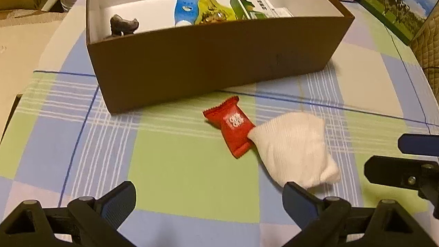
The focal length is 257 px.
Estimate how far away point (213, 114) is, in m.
0.31
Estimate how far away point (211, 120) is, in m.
0.31
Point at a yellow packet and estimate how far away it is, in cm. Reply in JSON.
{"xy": [212, 9], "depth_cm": 42.4}
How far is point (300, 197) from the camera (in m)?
0.12
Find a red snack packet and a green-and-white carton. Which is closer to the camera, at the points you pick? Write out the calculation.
Red snack packet: at (231, 128), depth ~ 29.9 cm
Green-and-white carton: at (255, 5), depth ~ 41.8 cm
Compare the depths: 29.9 < 41.8
Closer: red snack packet
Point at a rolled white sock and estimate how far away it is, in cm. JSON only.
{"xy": [296, 150], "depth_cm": 25.4}
